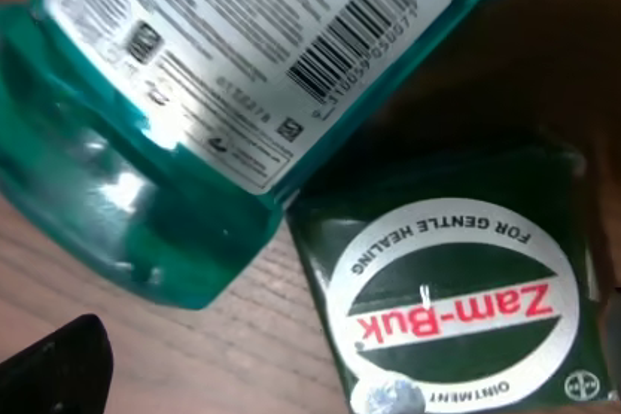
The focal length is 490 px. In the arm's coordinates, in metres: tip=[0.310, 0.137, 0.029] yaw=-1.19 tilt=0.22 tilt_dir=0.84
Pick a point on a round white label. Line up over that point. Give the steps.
Round white label: pixel (448, 295)
Going straight down, the gripper lands at: (346, 307)
Error right in the picture ≈ 0.022 m
Error up in the picture ≈ 0.005 m
Picture right, in the arm's axes = (cos(yaw), sin(yaw)) = (cos(-1.19), sin(-1.19)) = (0.372, -0.928)
Picture up, in the arm's axes = (-sin(yaw), cos(yaw)) = (0.928, 0.372)
Move = error right × picture right + error up × picture up = 0.022 × (0.372, -0.928) + 0.005 × (0.928, 0.372) = (0.013, -0.019) m
Goal = tip + move = (0.310, 0.137) + (0.013, -0.019) = (0.323, 0.118) m
Length of the move = √(0.013² + (-0.019)²) = 0.023 m
Lined up to begin with (within 0.02 m)? 0.023 ≥ 0.02, so no
